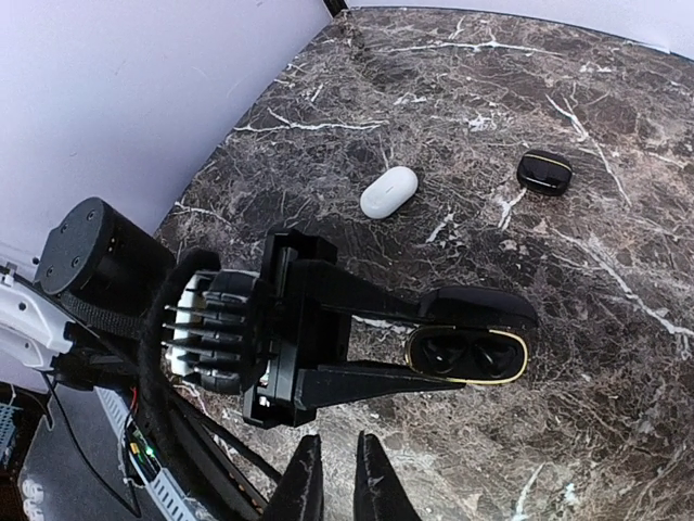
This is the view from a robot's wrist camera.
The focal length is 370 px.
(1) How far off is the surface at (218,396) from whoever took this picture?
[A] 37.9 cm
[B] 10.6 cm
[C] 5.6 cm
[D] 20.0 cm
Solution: [A] 37.9 cm
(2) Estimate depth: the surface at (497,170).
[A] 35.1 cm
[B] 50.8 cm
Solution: [A] 35.1 cm
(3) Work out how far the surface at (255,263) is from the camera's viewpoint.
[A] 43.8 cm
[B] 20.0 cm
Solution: [A] 43.8 cm
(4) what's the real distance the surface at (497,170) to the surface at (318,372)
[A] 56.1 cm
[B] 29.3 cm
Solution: [B] 29.3 cm
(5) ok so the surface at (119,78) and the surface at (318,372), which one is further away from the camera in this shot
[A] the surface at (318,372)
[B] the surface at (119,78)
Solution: [B] the surface at (119,78)
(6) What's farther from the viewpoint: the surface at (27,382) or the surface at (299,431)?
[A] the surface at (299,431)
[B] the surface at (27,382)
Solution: [B] the surface at (27,382)
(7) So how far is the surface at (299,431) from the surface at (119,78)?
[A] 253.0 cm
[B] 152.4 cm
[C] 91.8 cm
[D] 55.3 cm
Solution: [D] 55.3 cm
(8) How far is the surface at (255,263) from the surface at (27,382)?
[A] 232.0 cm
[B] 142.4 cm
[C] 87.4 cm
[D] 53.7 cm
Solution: [D] 53.7 cm
